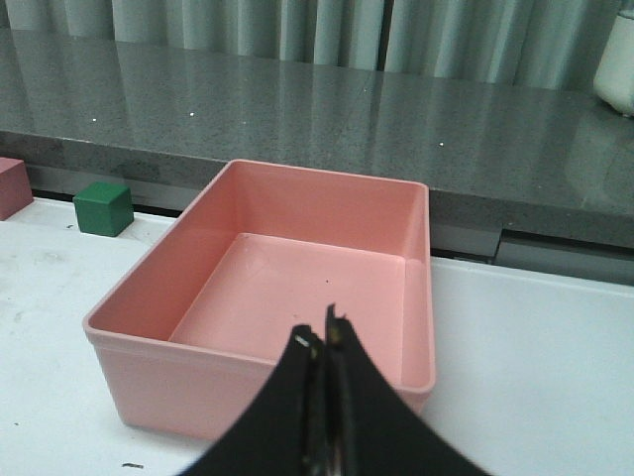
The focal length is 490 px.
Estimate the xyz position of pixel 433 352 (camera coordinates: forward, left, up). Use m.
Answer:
(0.325, -0.079, -0.084)

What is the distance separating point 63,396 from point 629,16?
40.40 inches

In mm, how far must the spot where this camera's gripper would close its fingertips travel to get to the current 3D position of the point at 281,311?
389

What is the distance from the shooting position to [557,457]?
38.0 cm

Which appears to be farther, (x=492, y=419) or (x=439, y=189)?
(x=439, y=189)

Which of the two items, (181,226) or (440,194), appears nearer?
(181,226)

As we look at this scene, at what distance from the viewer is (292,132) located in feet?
2.36

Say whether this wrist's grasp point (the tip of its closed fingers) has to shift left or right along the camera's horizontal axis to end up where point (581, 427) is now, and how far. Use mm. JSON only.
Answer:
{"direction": "right", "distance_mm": 218}

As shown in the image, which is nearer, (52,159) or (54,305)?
(54,305)

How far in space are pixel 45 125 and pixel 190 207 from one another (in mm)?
337

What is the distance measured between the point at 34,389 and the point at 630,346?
0.56 meters

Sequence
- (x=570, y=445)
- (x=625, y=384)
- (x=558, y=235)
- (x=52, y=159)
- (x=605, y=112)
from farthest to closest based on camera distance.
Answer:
1. (x=605, y=112)
2. (x=52, y=159)
3. (x=558, y=235)
4. (x=625, y=384)
5. (x=570, y=445)

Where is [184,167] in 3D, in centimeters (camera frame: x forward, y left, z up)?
(62.0, 16.4, 7.5)

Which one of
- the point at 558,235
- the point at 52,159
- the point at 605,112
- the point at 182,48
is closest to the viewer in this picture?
the point at 558,235

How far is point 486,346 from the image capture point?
1.583 feet

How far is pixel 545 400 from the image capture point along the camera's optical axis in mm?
429

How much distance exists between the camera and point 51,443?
14.31 inches

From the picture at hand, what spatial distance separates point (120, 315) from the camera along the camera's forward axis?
37.2 cm

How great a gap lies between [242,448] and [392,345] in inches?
16.53

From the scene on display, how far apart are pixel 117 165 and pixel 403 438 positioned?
0.64 m

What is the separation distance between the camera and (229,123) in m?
0.73

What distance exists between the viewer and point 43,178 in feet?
2.22

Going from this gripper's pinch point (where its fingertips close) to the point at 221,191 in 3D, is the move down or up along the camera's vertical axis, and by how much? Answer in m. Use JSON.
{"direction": "up", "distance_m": 0.071}

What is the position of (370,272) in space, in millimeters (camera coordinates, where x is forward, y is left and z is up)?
(572, -67, -54)

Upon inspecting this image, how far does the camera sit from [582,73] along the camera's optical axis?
3.497 feet

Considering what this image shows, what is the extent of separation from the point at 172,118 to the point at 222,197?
24.2 centimetres

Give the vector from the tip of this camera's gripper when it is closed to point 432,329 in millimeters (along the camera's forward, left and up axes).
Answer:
(226, -80, -40)
